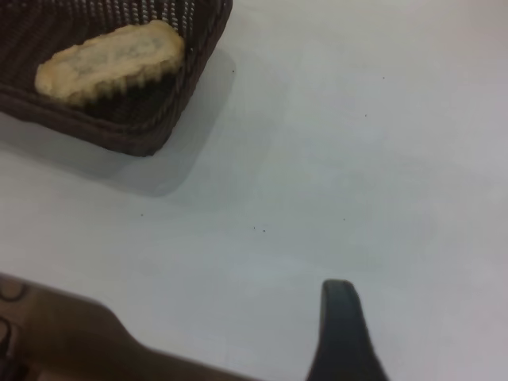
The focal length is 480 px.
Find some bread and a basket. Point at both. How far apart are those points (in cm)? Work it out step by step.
Bread: pixel (112, 59), depth ≈ 45.6 cm
Basket: pixel (159, 119), depth ≈ 38.8 cm
Offset across the image ≈ 8.7 cm
Depth offset = 45.6 - 38.8 = 6.8 cm
Straight-line distance = √(offset across the image² + depth offset²) = √(8.7² + 6.8²) = 11.0 cm
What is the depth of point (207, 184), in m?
0.474
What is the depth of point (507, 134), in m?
0.512
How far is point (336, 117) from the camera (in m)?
0.515
